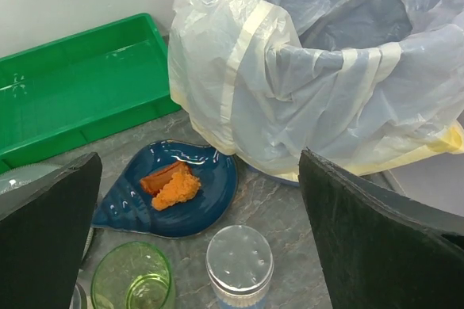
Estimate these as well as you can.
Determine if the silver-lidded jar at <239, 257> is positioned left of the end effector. Nope
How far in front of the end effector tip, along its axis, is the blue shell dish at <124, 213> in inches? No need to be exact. 5
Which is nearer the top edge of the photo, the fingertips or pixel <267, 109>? Pixel <267, 109>
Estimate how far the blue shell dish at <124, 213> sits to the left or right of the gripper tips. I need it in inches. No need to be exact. 4 to the left
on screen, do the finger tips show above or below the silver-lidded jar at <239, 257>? Above
